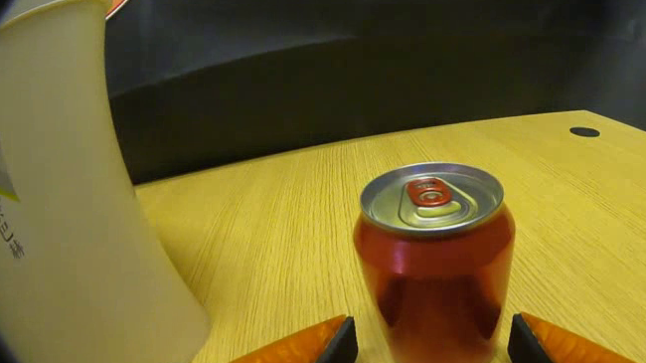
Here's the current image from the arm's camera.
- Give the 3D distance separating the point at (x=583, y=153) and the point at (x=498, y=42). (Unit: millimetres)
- 240 millimetres.
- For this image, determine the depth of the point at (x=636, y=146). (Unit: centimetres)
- 27.3 centimetres.
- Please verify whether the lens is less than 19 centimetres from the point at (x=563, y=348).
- Yes.
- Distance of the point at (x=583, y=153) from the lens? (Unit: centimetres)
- 29.1 centimetres.
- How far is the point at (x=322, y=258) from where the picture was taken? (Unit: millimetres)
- 247 millimetres.
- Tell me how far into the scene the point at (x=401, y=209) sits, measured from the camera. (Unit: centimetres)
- 9.7 centimetres.
